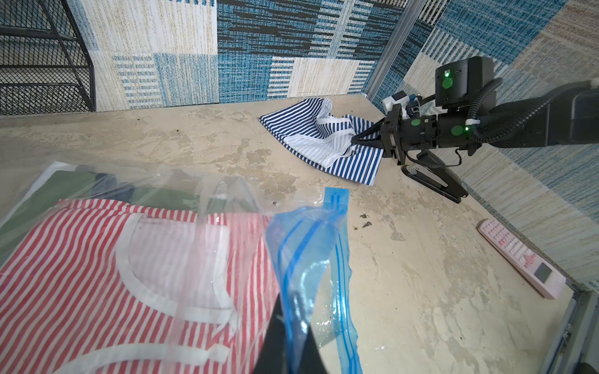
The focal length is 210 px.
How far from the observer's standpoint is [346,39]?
592 millimetres

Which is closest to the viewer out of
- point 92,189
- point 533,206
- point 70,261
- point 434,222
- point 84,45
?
point 70,261

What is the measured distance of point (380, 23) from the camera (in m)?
0.602

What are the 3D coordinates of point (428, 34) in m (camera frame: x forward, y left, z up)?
(0.588, -0.393, 0.387)

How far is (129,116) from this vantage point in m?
0.426

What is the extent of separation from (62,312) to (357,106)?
0.758 metres

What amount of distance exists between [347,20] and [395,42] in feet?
0.674

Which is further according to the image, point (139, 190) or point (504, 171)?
point (504, 171)

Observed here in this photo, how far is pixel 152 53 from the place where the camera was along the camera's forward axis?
0.403 m

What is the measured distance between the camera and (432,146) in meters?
0.366

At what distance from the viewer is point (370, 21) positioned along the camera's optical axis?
584mm

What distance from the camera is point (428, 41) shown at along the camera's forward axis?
59.2 cm

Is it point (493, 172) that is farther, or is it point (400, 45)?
point (400, 45)

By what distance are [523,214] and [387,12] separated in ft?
1.969

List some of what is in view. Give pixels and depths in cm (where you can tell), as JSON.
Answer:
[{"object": "black stapler", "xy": [434, 178], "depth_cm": 51.8}, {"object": "red-striped garment", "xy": [96, 258], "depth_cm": 22.7}, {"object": "blue zip strip", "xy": [337, 252]}]

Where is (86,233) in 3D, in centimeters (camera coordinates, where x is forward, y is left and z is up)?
(23.7, 23.1, -5.6)

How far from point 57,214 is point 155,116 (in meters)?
0.259

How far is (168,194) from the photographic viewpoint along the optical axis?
1.083 ft
